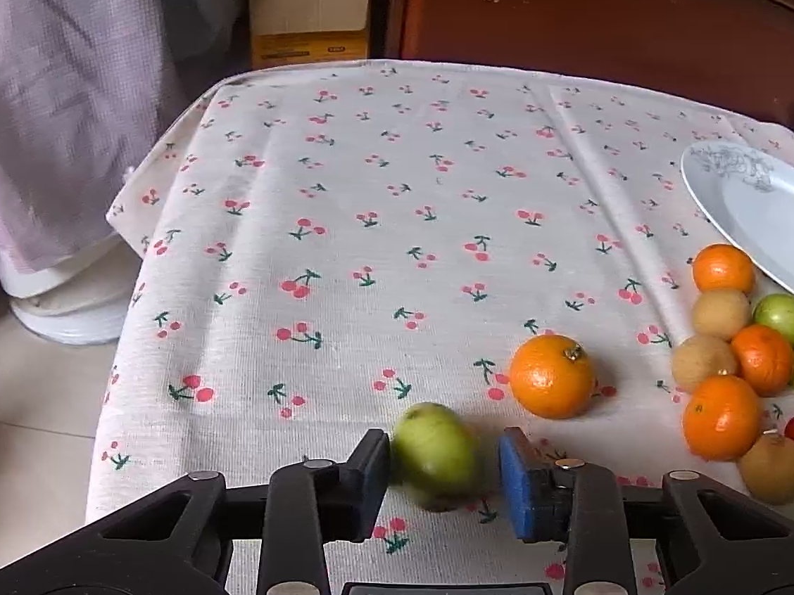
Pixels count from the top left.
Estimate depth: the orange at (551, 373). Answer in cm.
17.6 centimetres

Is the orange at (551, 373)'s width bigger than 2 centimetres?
yes

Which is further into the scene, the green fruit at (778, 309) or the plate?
the plate

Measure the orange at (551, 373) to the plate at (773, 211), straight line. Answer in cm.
26.9 centimetres

